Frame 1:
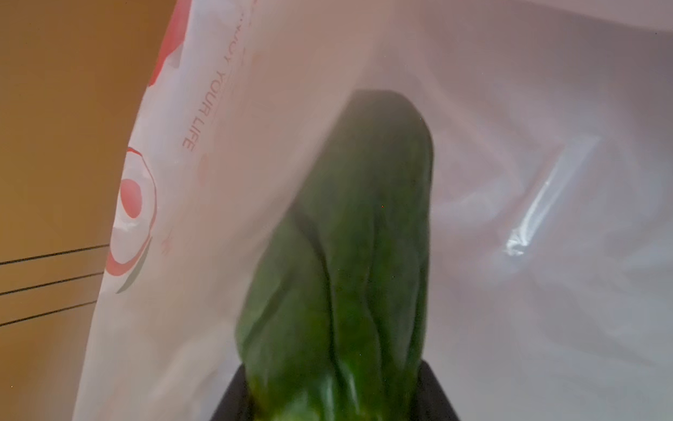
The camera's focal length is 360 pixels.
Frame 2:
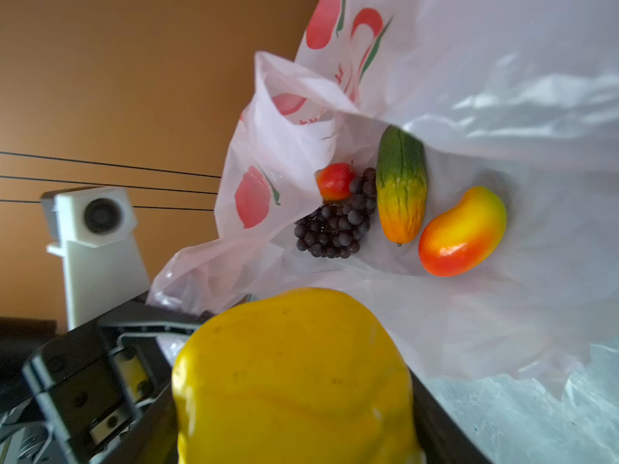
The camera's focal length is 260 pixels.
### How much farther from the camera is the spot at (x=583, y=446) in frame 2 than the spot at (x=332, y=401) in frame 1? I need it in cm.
11.9 cm

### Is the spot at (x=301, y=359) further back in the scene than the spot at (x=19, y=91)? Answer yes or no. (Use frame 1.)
No

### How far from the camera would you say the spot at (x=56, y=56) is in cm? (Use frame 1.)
Approx. 35.8 cm

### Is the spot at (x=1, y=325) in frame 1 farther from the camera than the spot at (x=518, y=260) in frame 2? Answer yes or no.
Yes

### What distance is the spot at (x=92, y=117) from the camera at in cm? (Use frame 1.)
Approx. 39.7 cm

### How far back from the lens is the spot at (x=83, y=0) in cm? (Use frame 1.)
Approx. 35.1 cm

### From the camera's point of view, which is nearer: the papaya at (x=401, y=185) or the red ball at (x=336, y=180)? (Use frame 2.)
The papaya

